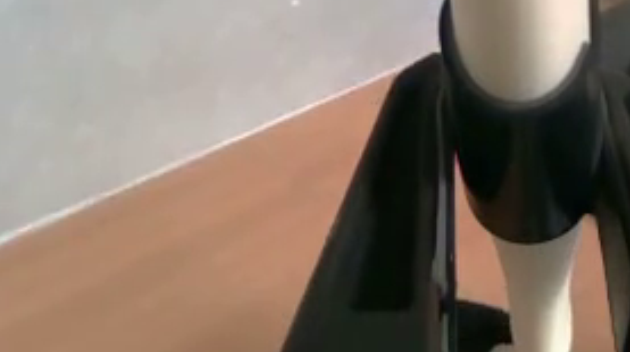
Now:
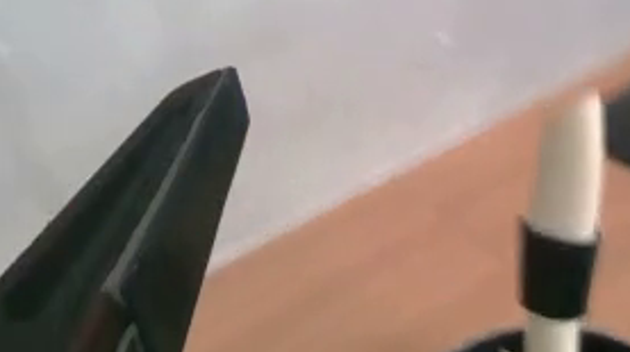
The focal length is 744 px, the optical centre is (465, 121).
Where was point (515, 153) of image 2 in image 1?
[367, 127]
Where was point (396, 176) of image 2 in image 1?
[248, 140]
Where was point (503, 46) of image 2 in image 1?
[363, 21]
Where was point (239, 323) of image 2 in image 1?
[82, 285]
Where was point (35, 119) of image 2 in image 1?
out of view
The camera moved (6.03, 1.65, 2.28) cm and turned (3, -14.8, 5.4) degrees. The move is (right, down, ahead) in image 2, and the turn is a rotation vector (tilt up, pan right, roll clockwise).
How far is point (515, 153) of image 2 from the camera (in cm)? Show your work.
Same point in image 1: (367, 127)
Lens distortion: small
Without the rotation = (367, 127) rotated by (-3, 14.8, -5.4) degrees = (563, 166)
Parallax in x = 563 - 515 = 48 px
Pixels from centre = 563 - 465 = 98 px
Depth = (focal length * move right - pixels from centre * move ahead) / parallax = (744 * 6.03 - 98 * 2.28) / 48 = (4486.32 - 223.44) / 48 = 4262.88 / 48 = 88.8 cm
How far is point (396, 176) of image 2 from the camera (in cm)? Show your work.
Same point in image 1: (248, 140)
Lens distortion: small
Without the rotation = (248, 140) rotated by (-3, 14.8, -5.4) degrees = (450, 188)
Parallax in x = 450 - 396 = 54 px
Pixels from centre = 450 - 465 = -15 px
Depth = (focal length * move right - pixels from centre * move ahead) / parallax = (744 * 6.03 - (-15) * 2.28) / 54 = (4486.32 - (-34.2)) / 54 = 4520.52 / 54 = 83.7 cm
